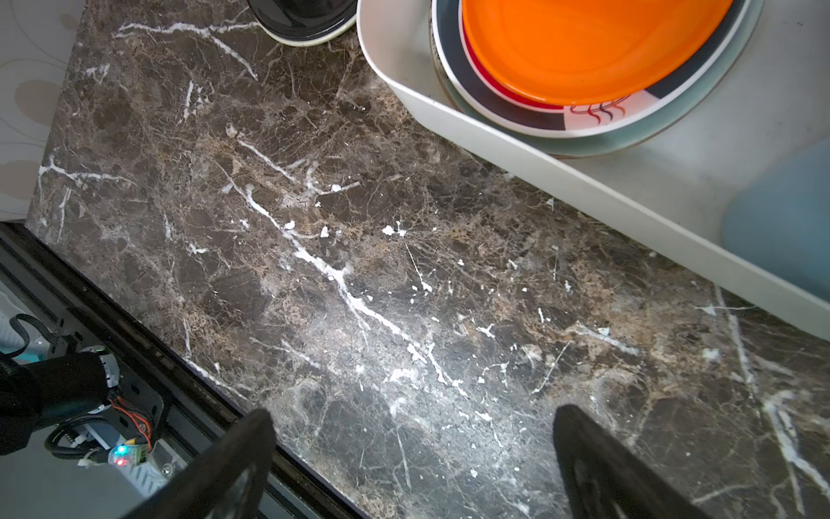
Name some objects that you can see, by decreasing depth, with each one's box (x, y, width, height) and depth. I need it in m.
black and white plate: [431, 0, 328, 138], 0.196 m
orange plate: [462, 0, 270, 106], 0.182 m
light green plate: [435, 0, 329, 158], 0.176 m

